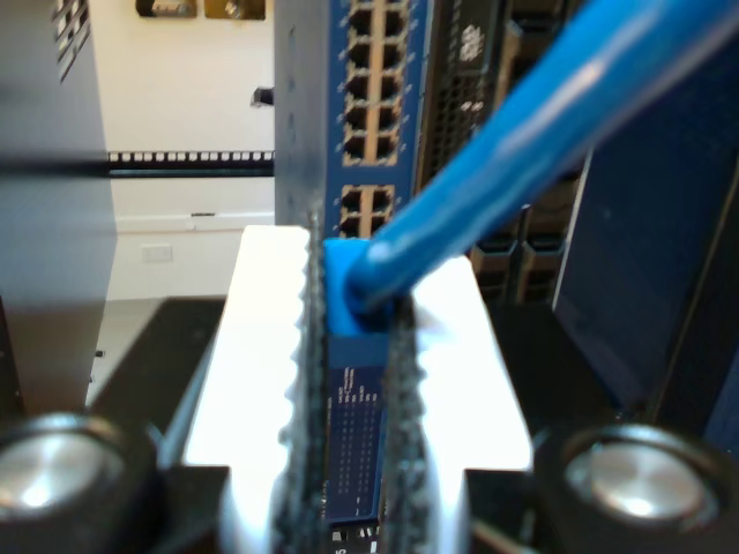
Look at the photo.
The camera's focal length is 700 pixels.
Q: Less than 40 inches from the camera: is that where point <701, 262> is? Answer in JSON.
A: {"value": true}
Q: What distance is point <57, 293> from the camera at, in inches? Answer in JSON.
A: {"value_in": 18.7}
Q: How much distance separates the camera from the port rows at <371, 104>, in inches? Answer in JSON.
A: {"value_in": 13.4}
